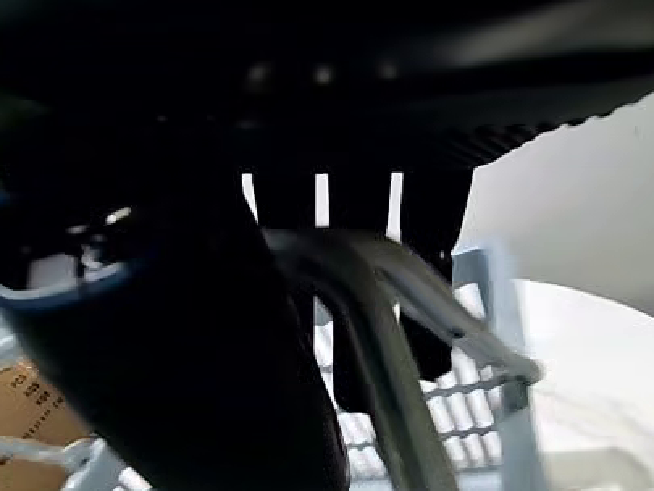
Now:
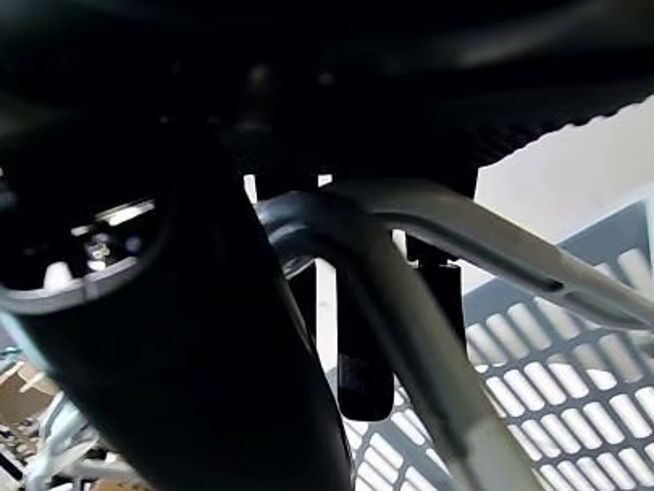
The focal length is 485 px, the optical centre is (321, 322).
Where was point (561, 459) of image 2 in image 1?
hidden
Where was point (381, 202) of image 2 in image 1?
moved
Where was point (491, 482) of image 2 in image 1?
moved
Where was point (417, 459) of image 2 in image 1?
hidden
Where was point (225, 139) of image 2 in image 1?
on the gripper
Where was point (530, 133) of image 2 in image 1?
on the gripper
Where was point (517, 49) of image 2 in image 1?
on the gripper
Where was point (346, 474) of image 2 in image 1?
on the gripper
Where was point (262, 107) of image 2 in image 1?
on the gripper
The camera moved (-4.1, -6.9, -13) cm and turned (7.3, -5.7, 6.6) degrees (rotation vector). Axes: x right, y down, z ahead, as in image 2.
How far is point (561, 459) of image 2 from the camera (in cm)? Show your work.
Same point in image 1: hidden, so can't triangulate
Depth ≈ 34.9 cm
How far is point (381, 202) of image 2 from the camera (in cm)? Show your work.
Same point in image 1: it moved, so can't triangulate
Depth ≈ 8.2 cm
